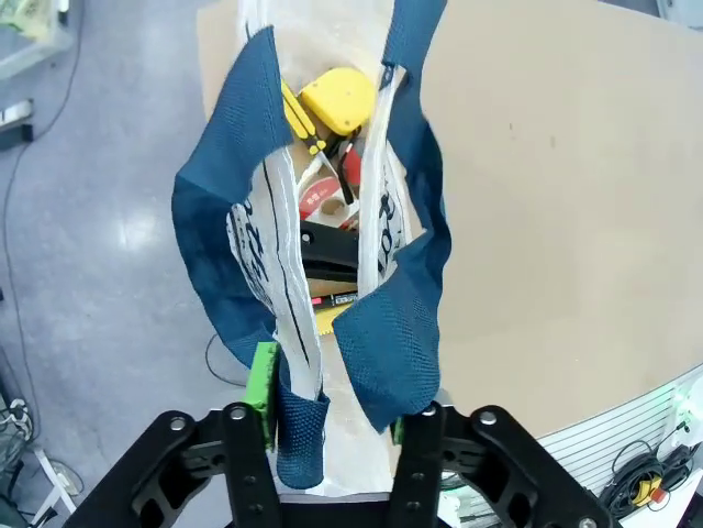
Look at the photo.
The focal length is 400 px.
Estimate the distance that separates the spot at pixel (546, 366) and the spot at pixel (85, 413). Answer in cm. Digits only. 170.2
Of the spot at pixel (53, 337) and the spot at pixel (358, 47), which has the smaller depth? spot at pixel (358, 47)
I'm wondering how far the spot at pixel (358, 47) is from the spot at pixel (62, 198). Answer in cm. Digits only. 130.2
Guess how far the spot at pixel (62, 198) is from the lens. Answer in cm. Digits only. 113.8
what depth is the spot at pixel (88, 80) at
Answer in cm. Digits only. 105.3
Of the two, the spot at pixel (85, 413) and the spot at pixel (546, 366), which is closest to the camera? spot at pixel (546, 366)
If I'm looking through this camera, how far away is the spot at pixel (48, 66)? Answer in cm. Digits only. 101.0
